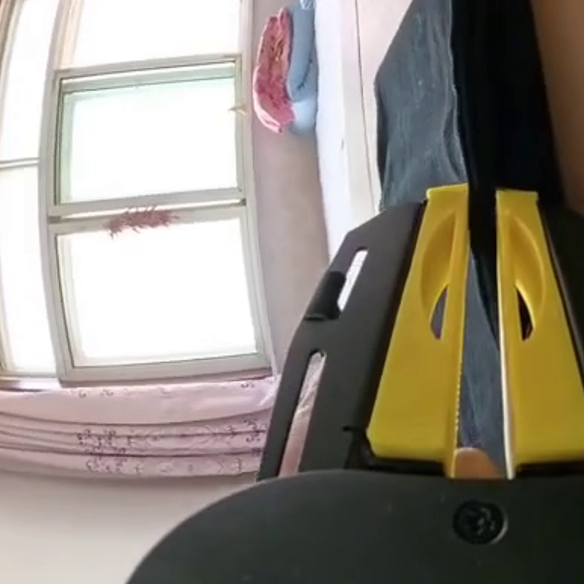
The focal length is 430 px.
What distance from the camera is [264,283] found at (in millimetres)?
3772

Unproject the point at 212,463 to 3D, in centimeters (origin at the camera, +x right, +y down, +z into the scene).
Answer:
(-74.9, 145.1, 366.7)

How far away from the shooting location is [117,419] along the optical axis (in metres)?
3.74

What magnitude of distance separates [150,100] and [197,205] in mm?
1109

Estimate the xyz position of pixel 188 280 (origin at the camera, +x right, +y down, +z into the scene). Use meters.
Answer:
(-0.973, -0.081, 4.103)

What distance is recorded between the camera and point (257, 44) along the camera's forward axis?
3.54 metres

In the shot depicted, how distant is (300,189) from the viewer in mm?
3611

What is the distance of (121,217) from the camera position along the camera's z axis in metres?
4.02

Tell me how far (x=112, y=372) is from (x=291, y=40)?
3350mm

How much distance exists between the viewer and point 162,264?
410.4cm

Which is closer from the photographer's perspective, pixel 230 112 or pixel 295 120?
pixel 295 120

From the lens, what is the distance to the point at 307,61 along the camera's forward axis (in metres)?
2.69

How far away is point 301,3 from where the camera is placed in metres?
2.79

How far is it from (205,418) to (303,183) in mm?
2131

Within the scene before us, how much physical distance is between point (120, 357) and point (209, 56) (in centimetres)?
292.6

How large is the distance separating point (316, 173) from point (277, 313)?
123.9 centimetres

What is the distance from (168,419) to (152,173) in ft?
7.04

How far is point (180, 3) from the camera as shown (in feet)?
11.94

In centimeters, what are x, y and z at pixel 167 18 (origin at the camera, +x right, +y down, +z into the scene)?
(-142.1, -247.6, 366.9)
